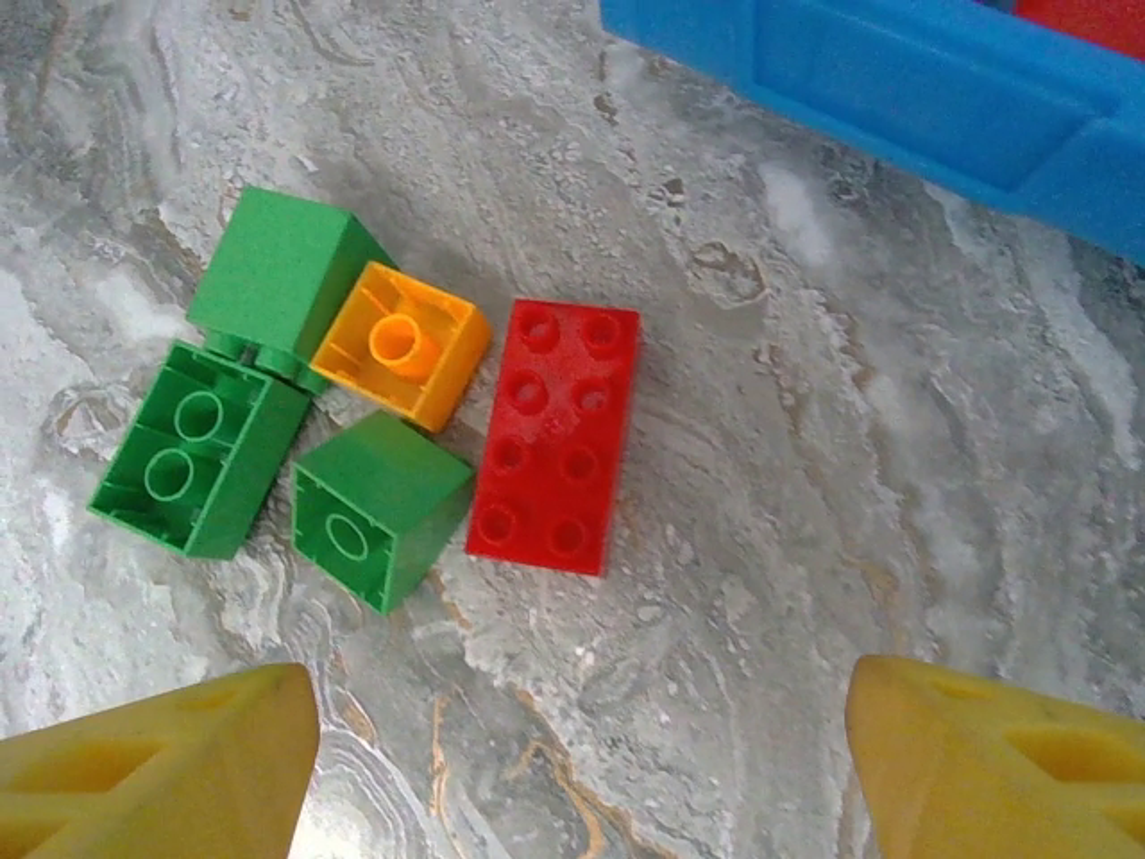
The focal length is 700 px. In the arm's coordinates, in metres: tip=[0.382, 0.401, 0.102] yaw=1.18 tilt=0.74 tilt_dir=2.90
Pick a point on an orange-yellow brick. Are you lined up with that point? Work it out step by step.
Orange-yellow brick: at (403, 344)
Spot straight below the gripper: (626, 669)
Offset right in the image ≈ -0.053 m
Offset up in the image ≈ 0.081 m
Image right, in the arm's axes = (cos(yaw), sin(yaw)) = (cos(1.18), sin(1.18)) = (0.381, 0.925)
Image up, in the arm's axes = (-sin(yaw), cos(yaw)) = (-0.925, 0.381)
Move = offset right × image right + offset up × image up = -0.053 × (0.381, 0.925) + 0.081 × (-0.925, 0.381) = (-0.095, -0.018) m
Target = tip + move = (0.382, 0.401) + (-0.095, -0.018) = (0.287, 0.383) m
Distance to move = √((-0.095)² + (-0.018)²) = 0.097 m
Lined up (within 0.02 m)? 0.097 ≥ 0.02, so no
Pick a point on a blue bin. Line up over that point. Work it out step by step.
Blue bin: at (1015, 115)
Spot straight below the gripper: (626, 669)
Offset right in the image ≈ 0.085 m
Offset up in the image ≈ 0.104 m
Image right, in the arm's axes = (cos(yaw), sin(yaw)) = (cos(1.18), sin(1.18)) = (0.381, 0.925)
Image up, in the arm's axes = (-sin(yaw), cos(yaw)) = (-0.925, 0.381)
Move = offset right × image right + offset up × image up = 0.085 × (0.381, 0.925) + 0.104 × (-0.925, 0.381) = (-0.064, 0.118) m
Target = tip + move = (0.382, 0.401) + (-0.064, 0.118) = (0.318, 0.519) m
Distance to move = √((-0.064)² + 0.118²) = 0.134 m
Lined up before moving (within 0.02 m)? 0.134 ≥ 0.02, so no
